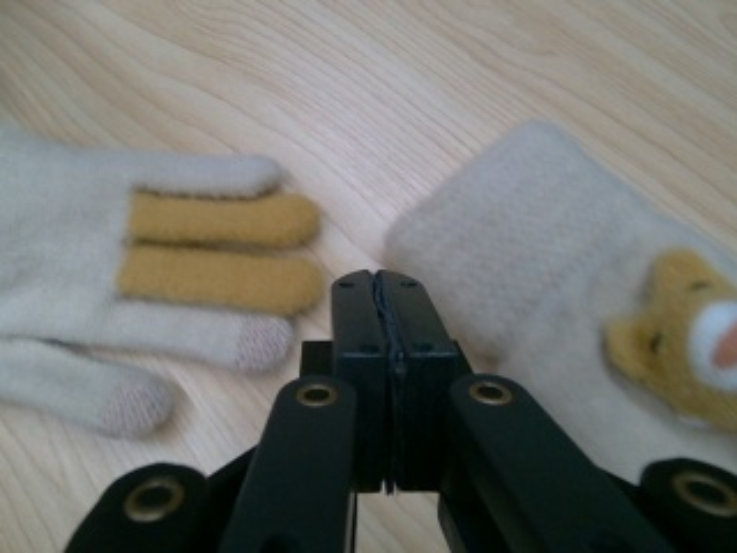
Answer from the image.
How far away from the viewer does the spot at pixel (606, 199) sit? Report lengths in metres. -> 0.159m
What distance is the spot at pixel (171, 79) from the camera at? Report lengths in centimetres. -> 20.4cm
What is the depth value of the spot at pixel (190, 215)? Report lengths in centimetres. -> 16.3cm
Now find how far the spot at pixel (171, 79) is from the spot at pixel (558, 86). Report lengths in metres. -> 0.156m
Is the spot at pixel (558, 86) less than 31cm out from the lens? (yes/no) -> Yes
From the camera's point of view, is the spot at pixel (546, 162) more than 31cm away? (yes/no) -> No
